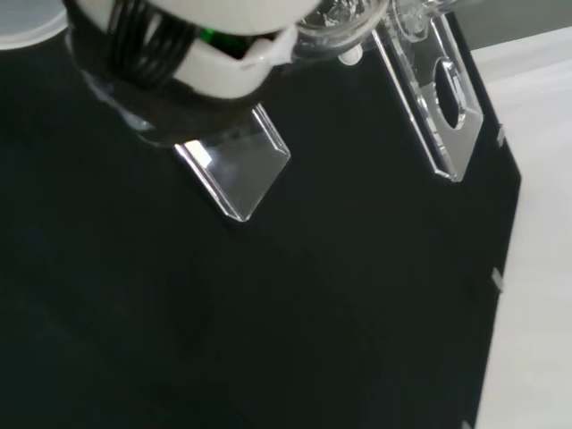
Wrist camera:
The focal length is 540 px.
Which is the closer of the two, the surface at (419, 274) or the surface at (492, 354)? Reply in plain English.
Answer:
The surface at (419, 274) is in front.
Which of the two, the surface at (409, 31) or the surface at (380, 203), is further from the camera? Reply in plain English.
Answer:
the surface at (380, 203)
Which object lies further away from the lens, the surface at (474, 191) or the surface at (406, 40)? Reply in plain English.
Answer:
I'd go with the surface at (474, 191).
What depth does the camera see the surface at (388, 55) at? Report lengths in inches. Round it. Reply in plain English.
Answer:
12 inches.
